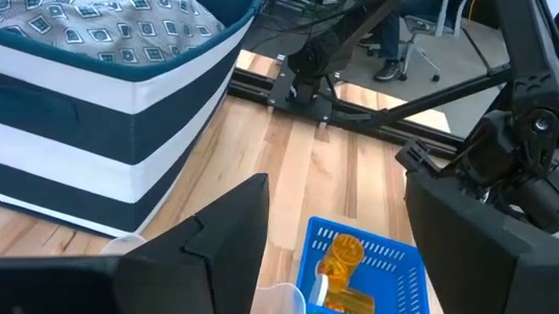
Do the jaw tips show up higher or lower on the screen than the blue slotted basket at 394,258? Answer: higher
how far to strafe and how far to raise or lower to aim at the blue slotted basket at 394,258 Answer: 9.8 cm to the right, 25.7 cm down
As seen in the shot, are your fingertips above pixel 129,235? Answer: yes
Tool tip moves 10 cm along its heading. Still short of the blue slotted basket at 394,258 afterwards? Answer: yes
